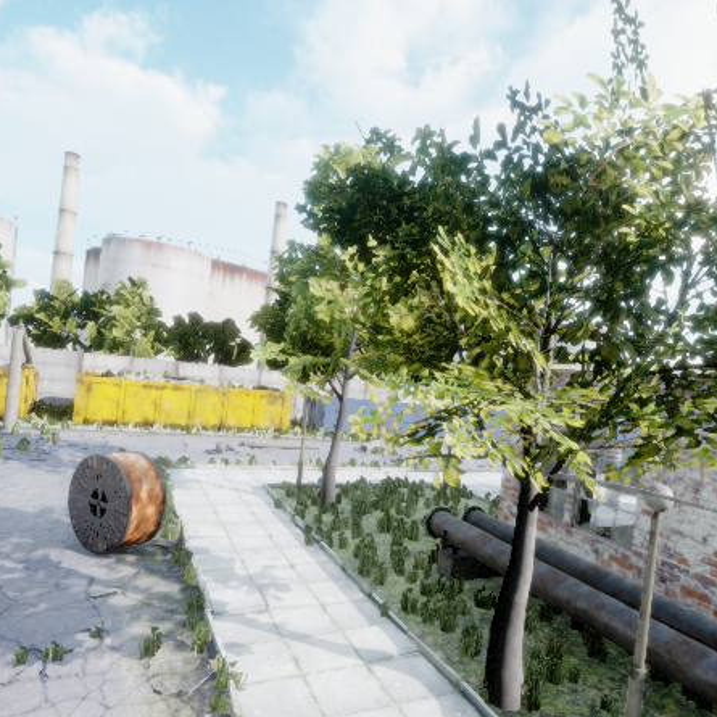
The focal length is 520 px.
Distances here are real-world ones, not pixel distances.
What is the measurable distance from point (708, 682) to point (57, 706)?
7.98 meters

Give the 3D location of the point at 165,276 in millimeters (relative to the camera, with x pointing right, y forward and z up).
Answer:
(-23203, 64223, 9674)

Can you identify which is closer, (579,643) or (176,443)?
(579,643)

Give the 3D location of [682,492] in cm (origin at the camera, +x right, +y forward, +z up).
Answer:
(650, 989, -270)

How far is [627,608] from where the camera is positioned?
24.3ft

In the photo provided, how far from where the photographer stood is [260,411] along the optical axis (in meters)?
31.7

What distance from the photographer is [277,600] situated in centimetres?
939

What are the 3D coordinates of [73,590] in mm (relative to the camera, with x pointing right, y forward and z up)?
(-5049, 9216, -4156)

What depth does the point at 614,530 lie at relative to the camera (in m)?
13.8

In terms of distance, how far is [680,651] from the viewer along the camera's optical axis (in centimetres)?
640

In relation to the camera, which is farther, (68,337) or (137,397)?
(68,337)

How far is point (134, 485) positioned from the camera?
1072 cm

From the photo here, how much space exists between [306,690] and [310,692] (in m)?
0.06

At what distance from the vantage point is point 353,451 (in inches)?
1104

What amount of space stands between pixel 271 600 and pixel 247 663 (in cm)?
196

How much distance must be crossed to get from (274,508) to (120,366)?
79.2ft

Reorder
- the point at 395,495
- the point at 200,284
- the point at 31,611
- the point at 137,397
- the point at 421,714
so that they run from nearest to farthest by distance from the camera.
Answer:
the point at 421,714 < the point at 31,611 < the point at 395,495 < the point at 137,397 < the point at 200,284

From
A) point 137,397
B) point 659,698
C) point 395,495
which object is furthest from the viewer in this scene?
point 137,397

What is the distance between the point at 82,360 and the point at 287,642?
31406 millimetres

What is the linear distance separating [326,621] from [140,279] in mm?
34081

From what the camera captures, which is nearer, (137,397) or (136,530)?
(136,530)

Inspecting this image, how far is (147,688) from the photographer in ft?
21.8

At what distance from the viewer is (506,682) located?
6.78 metres
